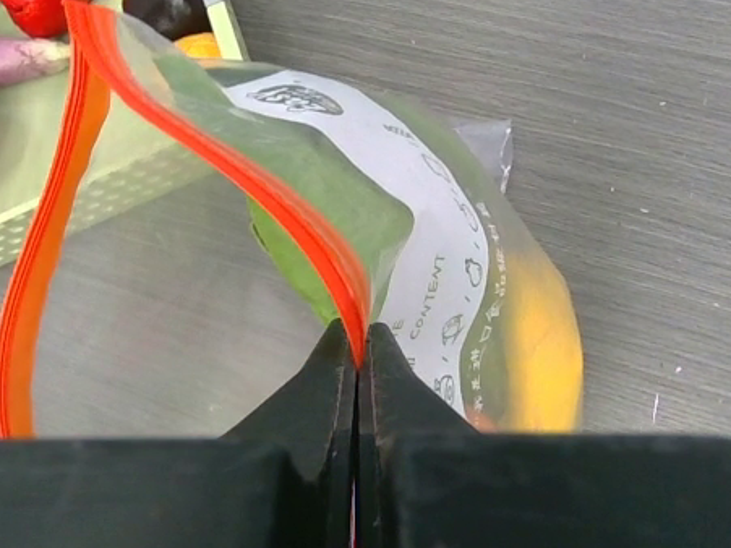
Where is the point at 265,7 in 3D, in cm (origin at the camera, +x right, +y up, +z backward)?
(-6.8, 18.1, -42.7)

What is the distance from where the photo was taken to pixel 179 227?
42.5 cm

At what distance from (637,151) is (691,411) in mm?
149

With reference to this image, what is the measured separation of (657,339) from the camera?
355mm

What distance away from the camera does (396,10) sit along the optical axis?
406mm

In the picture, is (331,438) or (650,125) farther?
(650,125)

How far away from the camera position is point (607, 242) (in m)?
0.37

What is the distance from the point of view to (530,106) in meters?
0.38

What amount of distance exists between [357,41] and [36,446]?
1.340ft

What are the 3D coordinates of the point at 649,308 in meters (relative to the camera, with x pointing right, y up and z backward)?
(0.160, -0.020, -0.358)

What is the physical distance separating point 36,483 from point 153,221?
0.42 meters

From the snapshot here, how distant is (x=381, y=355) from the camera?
0.392 ft

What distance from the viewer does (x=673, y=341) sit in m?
0.35

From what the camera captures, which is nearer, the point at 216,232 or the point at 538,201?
the point at 538,201

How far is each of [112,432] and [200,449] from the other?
1.406 ft

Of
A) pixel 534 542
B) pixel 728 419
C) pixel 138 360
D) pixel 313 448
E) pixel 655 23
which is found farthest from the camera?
pixel 138 360

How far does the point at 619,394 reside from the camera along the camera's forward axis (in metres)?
0.36

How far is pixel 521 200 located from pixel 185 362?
236 mm

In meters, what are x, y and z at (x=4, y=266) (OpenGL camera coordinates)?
(-0.257, 0.005, -0.451)

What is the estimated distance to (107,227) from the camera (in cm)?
43.6

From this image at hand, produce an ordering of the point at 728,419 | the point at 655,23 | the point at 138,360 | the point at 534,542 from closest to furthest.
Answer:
the point at 534,542, the point at 728,419, the point at 655,23, the point at 138,360

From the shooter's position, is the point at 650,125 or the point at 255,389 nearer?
the point at 650,125

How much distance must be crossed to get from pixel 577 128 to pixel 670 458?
371mm
